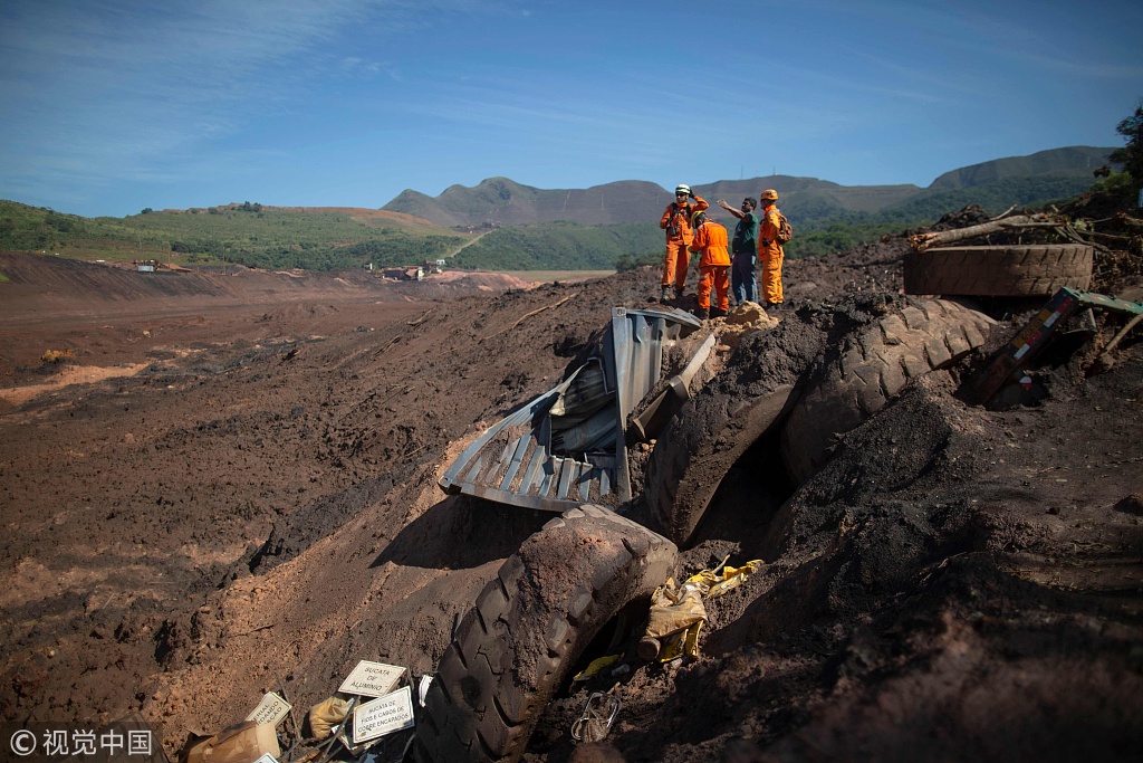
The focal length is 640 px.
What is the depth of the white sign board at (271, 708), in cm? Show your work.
Edges: (280, 697), (260, 724)
Physical size: about 24.2 cm
Apparent size = sqrt((280 - 260)^2 + (724 - 697)^2) = 34 px
Depth = focal length * physical size / apparent size = 640 * 24.2 / 34 = 455.5 cm
